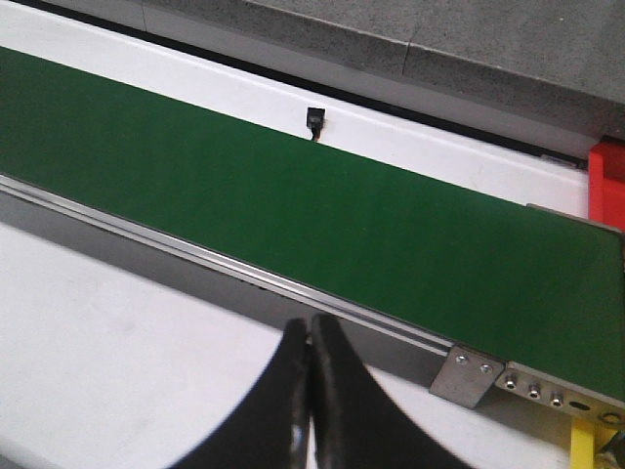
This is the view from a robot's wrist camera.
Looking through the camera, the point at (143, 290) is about 40 centimetres away.
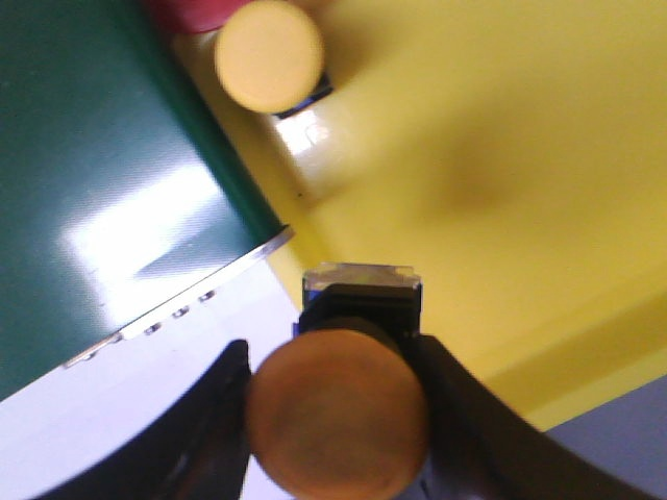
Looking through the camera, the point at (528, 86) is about 26 centimetres away.
